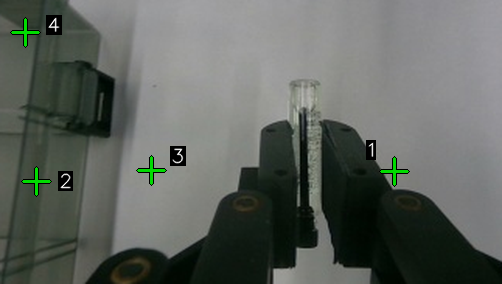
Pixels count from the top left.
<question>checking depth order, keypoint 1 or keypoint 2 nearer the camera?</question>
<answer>Keypoint 2</answer>
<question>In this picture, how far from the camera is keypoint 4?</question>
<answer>16.3 centimeters</answer>
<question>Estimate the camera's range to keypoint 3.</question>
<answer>15.2 centimeters</answer>
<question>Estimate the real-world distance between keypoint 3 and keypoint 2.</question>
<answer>4.4 centimeters</answer>
